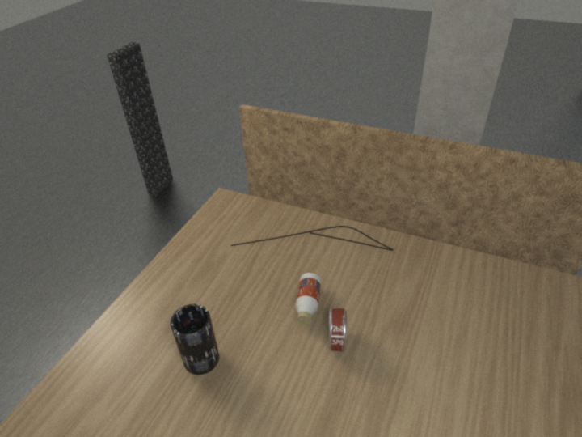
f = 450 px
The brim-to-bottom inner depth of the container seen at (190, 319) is 128 mm.
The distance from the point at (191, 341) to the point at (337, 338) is 279 mm.
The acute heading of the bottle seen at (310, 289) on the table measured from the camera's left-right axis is 81°.
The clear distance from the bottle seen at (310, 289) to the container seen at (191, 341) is 175 mm.
